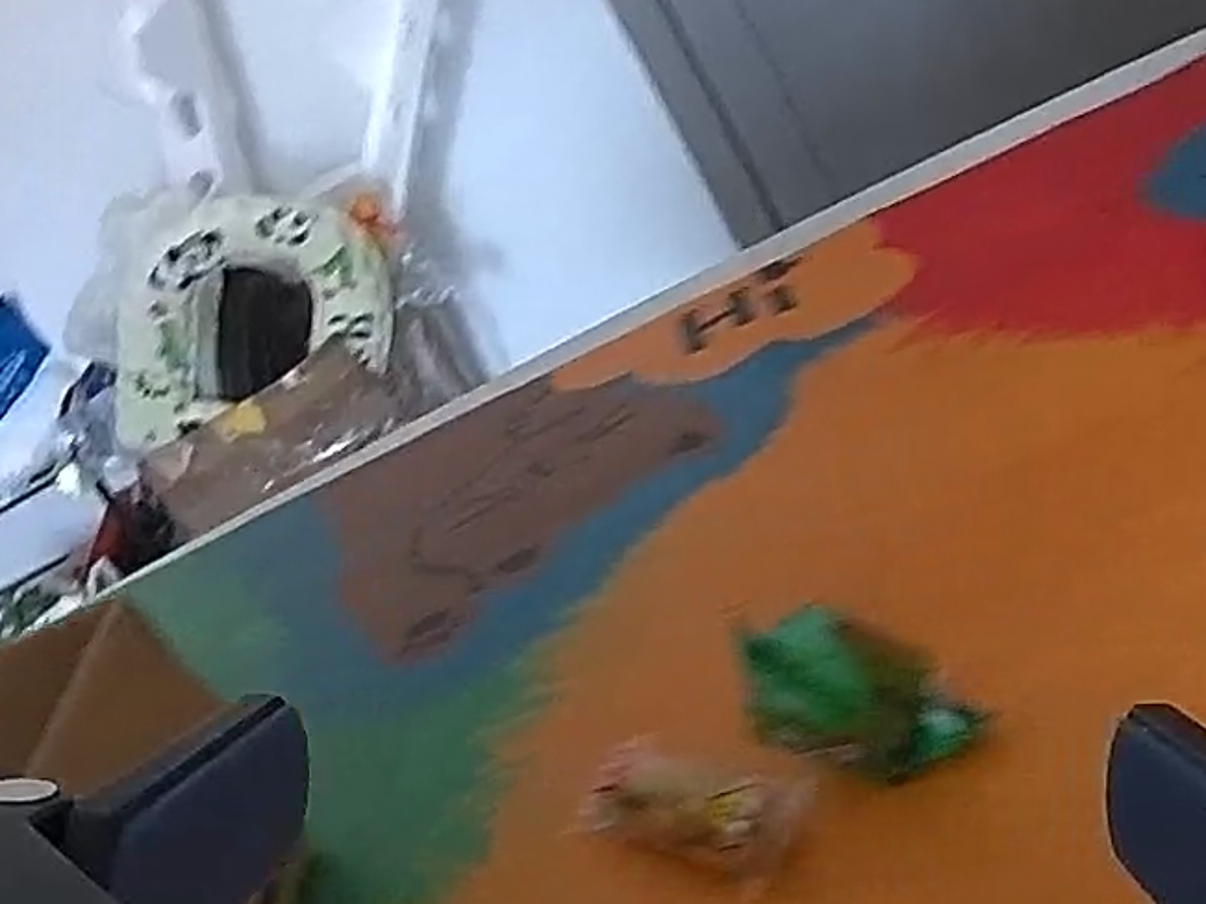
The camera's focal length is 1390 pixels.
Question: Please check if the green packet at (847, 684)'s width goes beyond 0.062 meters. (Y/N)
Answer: N.

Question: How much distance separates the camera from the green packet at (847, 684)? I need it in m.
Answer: 0.292 meters.

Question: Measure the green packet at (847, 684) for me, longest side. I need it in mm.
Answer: 60 millimeters.

